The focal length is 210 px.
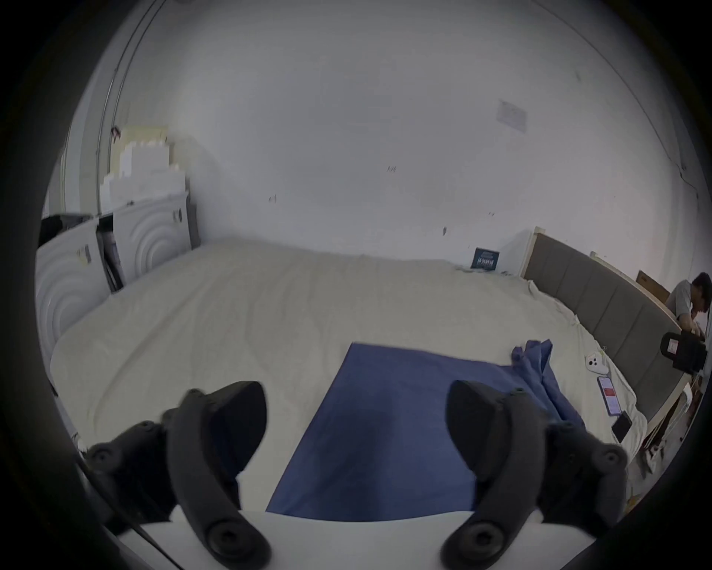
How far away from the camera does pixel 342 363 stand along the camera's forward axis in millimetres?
435

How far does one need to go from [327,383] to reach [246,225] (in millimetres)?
1138

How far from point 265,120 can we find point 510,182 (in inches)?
56.07

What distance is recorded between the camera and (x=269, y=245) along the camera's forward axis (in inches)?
43.91

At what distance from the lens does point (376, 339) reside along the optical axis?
51.3 cm

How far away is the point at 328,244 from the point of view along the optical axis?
3.826ft

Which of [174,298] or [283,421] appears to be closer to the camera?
[283,421]

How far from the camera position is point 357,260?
1014 millimetres

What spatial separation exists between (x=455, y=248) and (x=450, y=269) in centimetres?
18.5

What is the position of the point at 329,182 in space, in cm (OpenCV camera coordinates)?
(-14.4, -54.2, 101.7)

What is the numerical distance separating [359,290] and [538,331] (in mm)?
675

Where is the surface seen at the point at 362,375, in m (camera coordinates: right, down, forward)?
(0.013, 0.185, 0.408)

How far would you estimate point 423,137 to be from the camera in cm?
86.6

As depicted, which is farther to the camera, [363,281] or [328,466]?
[363,281]

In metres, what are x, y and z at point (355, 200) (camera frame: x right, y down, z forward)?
(-0.007, -0.449, 1.050)

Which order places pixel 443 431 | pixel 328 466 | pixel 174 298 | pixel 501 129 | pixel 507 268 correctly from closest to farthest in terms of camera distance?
pixel 328 466 → pixel 443 431 → pixel 174 298 → pixel 501 129 → pixel 507 268

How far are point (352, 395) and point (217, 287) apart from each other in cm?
59.0

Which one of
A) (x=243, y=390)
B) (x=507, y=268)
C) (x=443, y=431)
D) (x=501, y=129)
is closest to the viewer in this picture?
(x=243, y=390)

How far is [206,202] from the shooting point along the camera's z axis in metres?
1.093

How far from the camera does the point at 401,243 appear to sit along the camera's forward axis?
1.132 m

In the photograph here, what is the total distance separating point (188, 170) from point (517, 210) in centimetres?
213.8

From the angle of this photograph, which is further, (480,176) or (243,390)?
(480,176)

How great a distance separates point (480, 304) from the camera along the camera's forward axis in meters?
0.707
